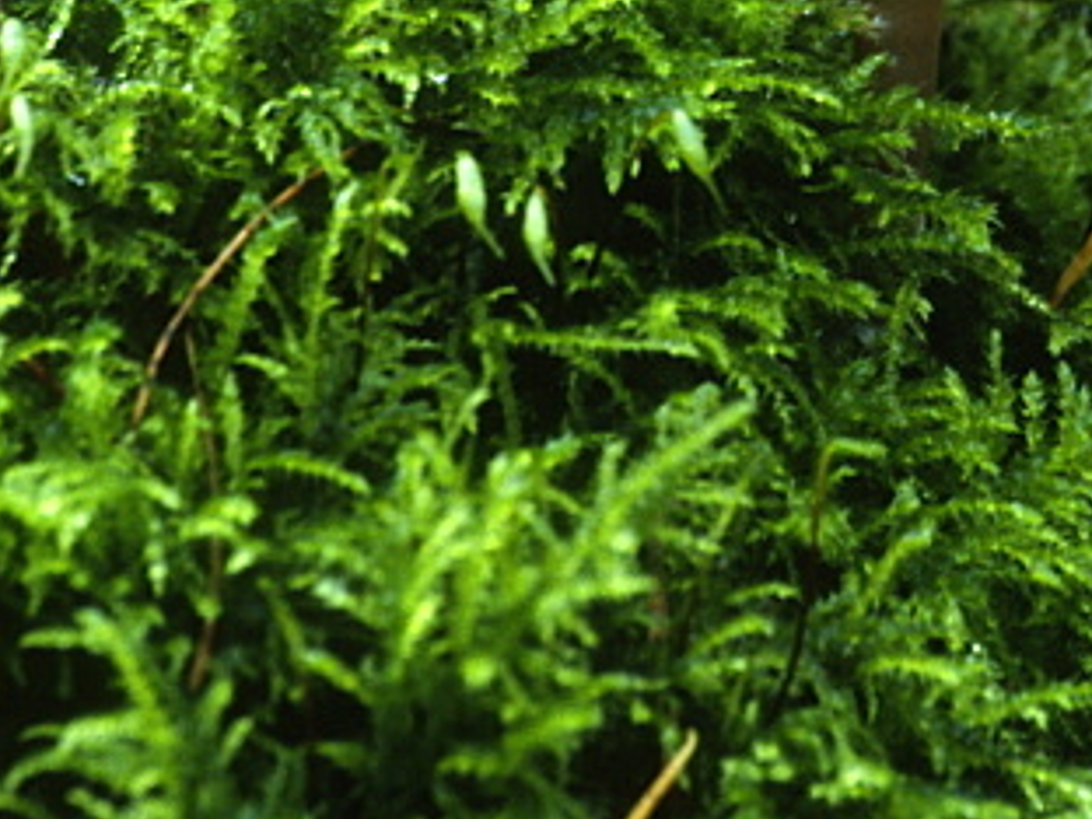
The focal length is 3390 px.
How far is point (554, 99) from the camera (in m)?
0.15
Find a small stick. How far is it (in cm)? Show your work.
Pixel: (208, 281)
Endpoints: (131, 418), (299, 173)
Size in pixels = √((299 - 131)² + (418 - 173)²) = 297 px
True size ≈ 1.2 cm
Depth = focal length · true size / size in pixels = 3390 · 1.2 / 297 = 13.7 cm
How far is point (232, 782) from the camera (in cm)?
12.7
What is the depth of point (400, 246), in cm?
14.2
